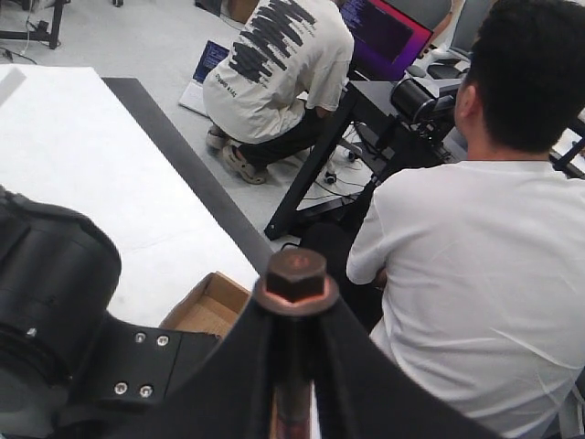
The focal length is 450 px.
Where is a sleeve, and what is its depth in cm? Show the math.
Position in the image: (325, 89)
Edges: (320, 107), (333, 62)
Size in pixels = sqrt((333 - 320)**2 + (107 - 62)**2) = 47 px
True size ~ 18.8 cm
Depth = focal length * true size / size in pixels = 450 * 18.8 / 47 = 180.0 cm
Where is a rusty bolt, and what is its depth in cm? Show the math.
Position in the image: (297, 272)
Edges: (266, 275), (325, 275)
Size in pixels = 325 - 266 = 59 px
True size ~ 1.3 cm
Depth = focal length * true size / size in pixels = 450 * 1.3 / 59 = 9.9 cm
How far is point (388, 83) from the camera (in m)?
1.546
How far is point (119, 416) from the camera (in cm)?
22.3
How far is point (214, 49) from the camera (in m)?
2.373
